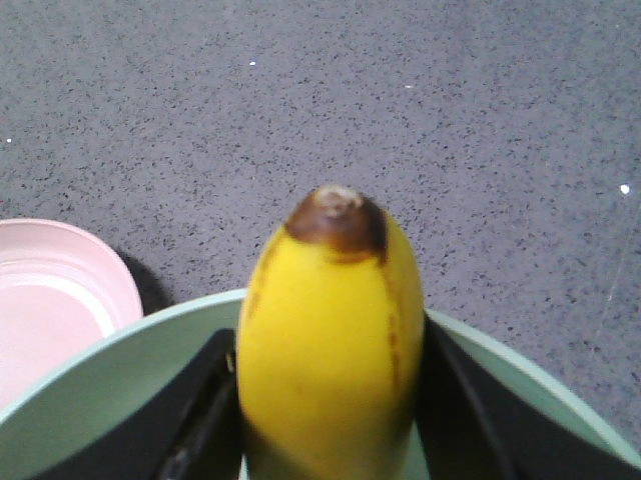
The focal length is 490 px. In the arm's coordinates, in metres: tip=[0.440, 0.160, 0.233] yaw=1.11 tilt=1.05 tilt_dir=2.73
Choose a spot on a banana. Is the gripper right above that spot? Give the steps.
Banana: pixel (331, 330)
Where the gripper would land: (330, 363)
Error right in the picture ≈ 0.004 m
Error up in the picture ≈ -0.012 m (measured in the arm's xy plane; from this camera angle, the point appears above the landing spot)
Picture right, in the arm's axes = (cos(yaw), sin(yaw)) = (cos(1.11), sin(1.11)) = (0.445, 0.896)
Picture up, in the arm's axes = (-sin(yaw), cos(yaw)) = (-0.896, 0.445)
Move = error right · picture right + error up · picture up = 0.004 · (0.445, 0.896) + (-0.012) · (-0.896, 0.445) = (0.013, -0.002) m
Target = tip + move = (0.440, 0.160) + (0.013, -0.002) = (0.453, 0.158) m
Distance to move = √(0.013² + (-0.002)²) = 0.013 m
Lined up (within 0.02 m)? 0.013 < 0.02, so yes
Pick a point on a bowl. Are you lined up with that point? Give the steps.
Bowl: pixel (110, 380)
Where the gripper would land: (330, 363)
Error right in the picture ≈ -0.069 m
Error up in the picture ≈ 0.011 m (measured in the arm's xy plane; from this camera angle, the point appears below the landing spot)
Picture right, in the arm's axes = (cos(yaw), sin(yaw)) = (cos(1.11), sin(1.11)) = (0.445, 0.896)
Picture up, in the arm's axes = (-sin(yaw), cos(yaw)) = (-0.896, 0.445)
Move = error right · picture right + error up · picture up = -0.069 · (0.445, 0.896) + 0.011 · (-0.896, 0.445) = (-0.041, -0.057) m
Target = tip + move = (0.440, 0.160) + (-0.041, -0.057) = (0.399, 0.103) m
Distance to move = √((-0.041)² + (-0.057)²) = 0.070 m
Lined up (within 0.02 m)? 0.070 ≥ 0.02, so no
